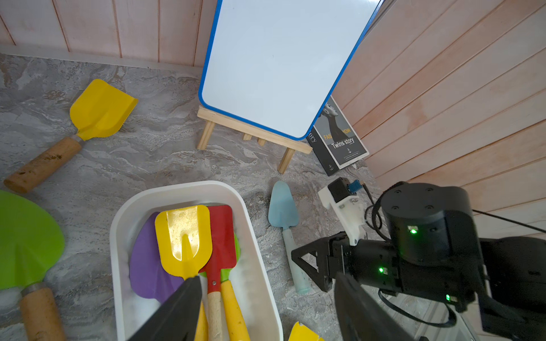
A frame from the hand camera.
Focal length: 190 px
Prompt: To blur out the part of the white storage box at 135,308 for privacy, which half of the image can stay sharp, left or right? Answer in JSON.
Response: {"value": "right"}

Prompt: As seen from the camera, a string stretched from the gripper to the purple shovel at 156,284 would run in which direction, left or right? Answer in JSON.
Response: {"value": "left"}

